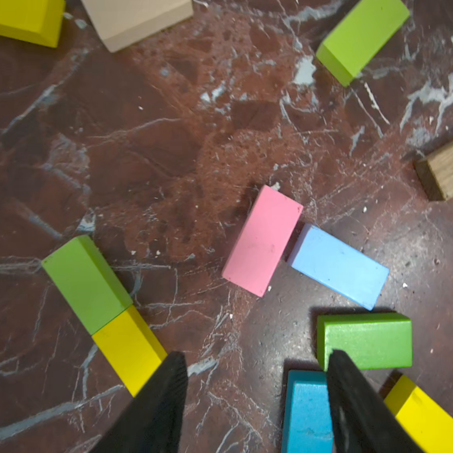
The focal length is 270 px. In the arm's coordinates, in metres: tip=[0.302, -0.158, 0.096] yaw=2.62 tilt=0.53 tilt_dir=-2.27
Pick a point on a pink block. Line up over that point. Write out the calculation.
Pink block: pixel (273, 216)
Spot straight below the gripper: (243, 300)
Offset right in the picture ~ 0.017 m
Offset up in the picture ~ 0.053 m
Picture right, in the arm's axes = (cos(yaw), sin(yaw)) = (cos(2.62), sin(2.62)) = (-0.867, 0.498)
Picture up, in the arm's axes = (-sin(yaw), cos(yaw)) = (-0.498, -0.867)
Move = offset right * picture right + offset up * picture up = 0.017 * (-0.867, 0.498) + 0.053 * (-0.498, -0.867) = (-0.041, -0.037) m
Goal = tip + move = (0.302, -0.158) + (-0.041, -0.037) = (0.261, -0.195) m
Length of the move = sqrt((-0.041)**2 + (-0.037)**2) = 0.055 m
Lined up already (within 0.02 m)? 0.055 >= 0.02, so no
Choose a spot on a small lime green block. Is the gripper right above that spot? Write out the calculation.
Small lime green block: pixel (372, 336)
Spot straight below the gripper: (243, 300)
Offset right in the picture ~ 0.083 m
Offset up in the picture ~ -0.020 m
Picture right, in the arm's axes = (cos(yaw), sin(yaw)) = (cos(2.62), sin(2.62)) = (-0.867, 0.498)
Picture up, in the arm's axes = (-sin(yaw), cos(yaw)) = (-0.498, -0.867)
Move = offset right * picture right + offset up * picture up = 0.083 * (-0.867, 0.498) + (-0.020) * (-0.498, -0.867) = (-0.062, 0.059) m
Goal = tip + move = (0.302, -0.158) + (-0.062, 0.059) = (0.240, -0.099) m
Length of the move = sqrt((-0.062)**2 + 0.059**2) = 0.086 m
Lined up (within 0.02 m)? 0.086 >= 0.02, so no
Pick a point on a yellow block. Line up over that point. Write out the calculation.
Yellow block: pixel (11, 5)
Spot straight below the gripper: (243, 300)
Offset right in the picture ~ -0.135 m
Offset up in the picture ~ 0.166 m
Picture right, in the arm's axes = (cos(yaw), sin(yaw)) = (cos(2.62), sin(2.62)) = (-0.867, 0.498)
Picture up, in the arm's axes = (-sin(yaw), cos(yaw)) = (-0.498, -0.867)
Move = offset right * picture right + offset up * picture up = -0.135 * (-0.867, 0.498) + 0.166 * (-0.498, -0.867) = (0.034, -0.211) m
Goal = tip + move = (0.302, -0.158) + (0.034, -0.211) = (0.336, -0.369) m
Length of the move = sqrt(0.034**2 + (-0.211)**2) = 0.214 m
Lined up already (within 0.02 m)? 0.214 >= 0.02, so no
